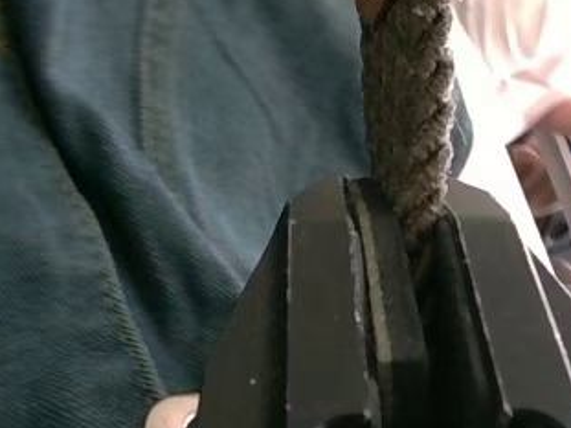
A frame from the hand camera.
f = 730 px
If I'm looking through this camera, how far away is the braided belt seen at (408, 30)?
~7.5 centimeters.
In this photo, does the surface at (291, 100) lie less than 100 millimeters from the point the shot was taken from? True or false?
False.
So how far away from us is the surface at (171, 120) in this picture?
~24.3 centimeters.
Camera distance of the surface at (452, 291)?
~6.7 centimeters.
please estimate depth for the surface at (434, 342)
~6.9 centimeters.
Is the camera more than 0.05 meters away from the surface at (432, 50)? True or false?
True.
